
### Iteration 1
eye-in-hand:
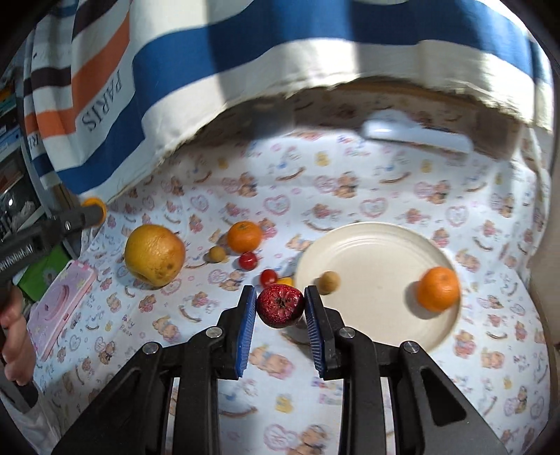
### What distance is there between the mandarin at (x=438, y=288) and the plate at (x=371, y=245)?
It comes to 117mm.


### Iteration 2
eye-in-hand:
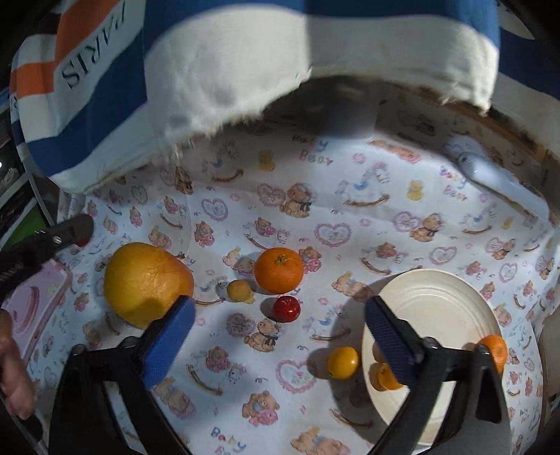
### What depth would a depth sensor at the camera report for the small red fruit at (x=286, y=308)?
Estimated at 192mm.


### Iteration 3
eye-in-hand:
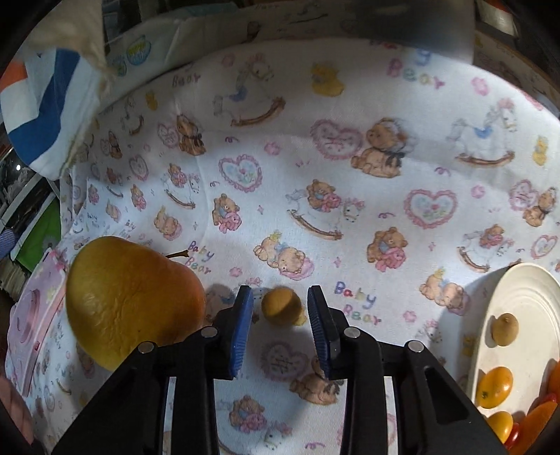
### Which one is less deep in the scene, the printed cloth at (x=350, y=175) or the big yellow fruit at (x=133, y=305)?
The big yellow fruit, by the look of it.

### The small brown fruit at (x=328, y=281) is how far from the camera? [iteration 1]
The camera is 224mm from the small brown fruit at (x=328, y=281).

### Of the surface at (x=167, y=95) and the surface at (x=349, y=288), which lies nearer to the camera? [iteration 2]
That's the surface at (x=167, y=95).

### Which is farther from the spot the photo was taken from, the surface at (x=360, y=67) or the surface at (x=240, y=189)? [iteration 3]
My answer is the surface at (x=240, y=189).

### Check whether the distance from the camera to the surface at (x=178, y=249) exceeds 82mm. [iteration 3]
Yes

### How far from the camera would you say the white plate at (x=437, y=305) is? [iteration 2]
Looks like 189mm.

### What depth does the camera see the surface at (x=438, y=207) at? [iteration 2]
It's about 158mm away.

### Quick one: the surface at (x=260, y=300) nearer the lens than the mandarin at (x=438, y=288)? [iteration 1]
Yes

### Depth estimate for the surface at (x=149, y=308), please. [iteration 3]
I'd estimate 75mm.

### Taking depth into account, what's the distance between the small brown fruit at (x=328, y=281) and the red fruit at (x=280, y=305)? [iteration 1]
~122mm

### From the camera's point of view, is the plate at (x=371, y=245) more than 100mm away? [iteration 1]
Yes

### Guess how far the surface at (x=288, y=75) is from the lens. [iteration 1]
Roughly 147mm from the viewpoint.

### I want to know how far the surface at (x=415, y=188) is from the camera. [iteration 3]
Roughly 103mm.

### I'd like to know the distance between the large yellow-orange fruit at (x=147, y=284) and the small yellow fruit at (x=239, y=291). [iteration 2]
About 92mm apart.

